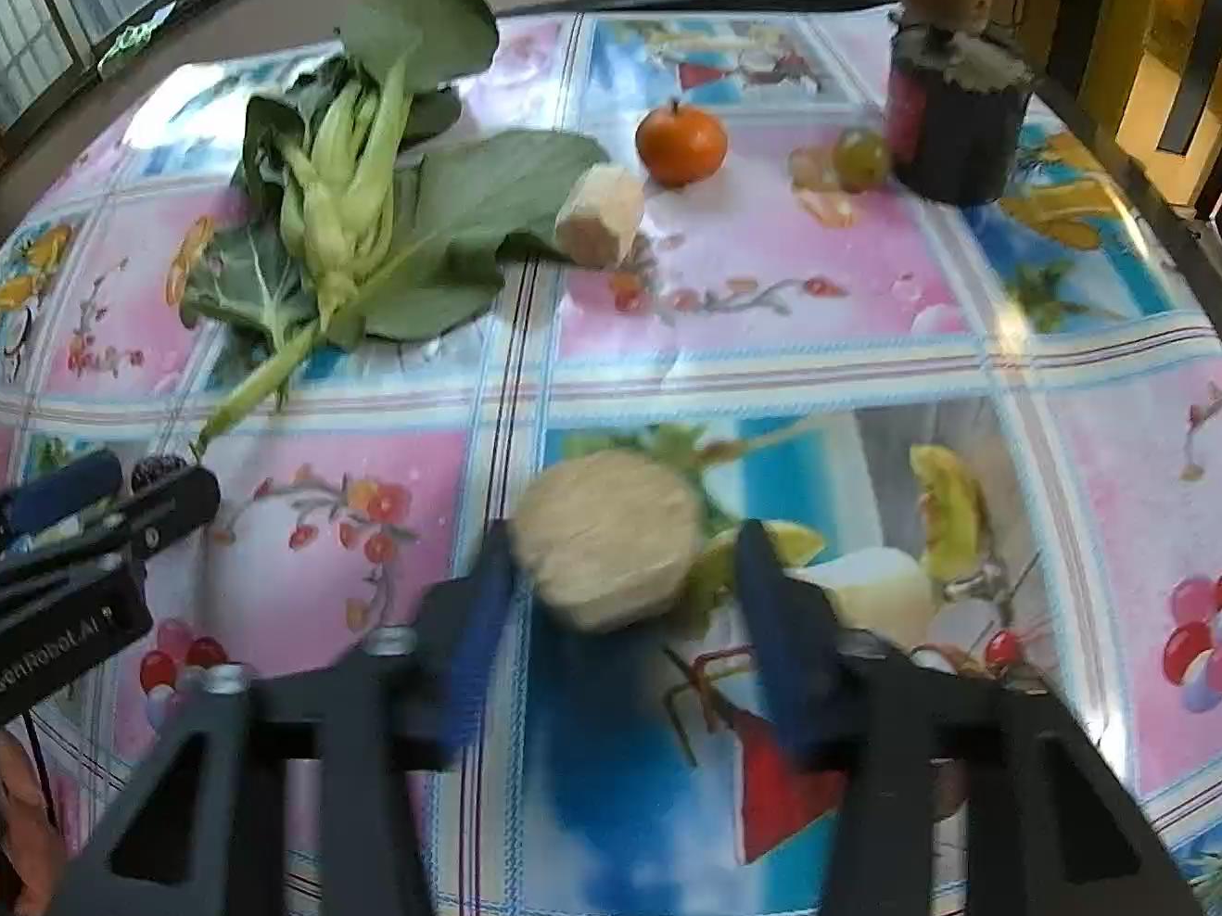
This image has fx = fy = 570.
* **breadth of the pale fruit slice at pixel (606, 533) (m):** 0.034
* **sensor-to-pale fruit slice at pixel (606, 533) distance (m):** 0.100
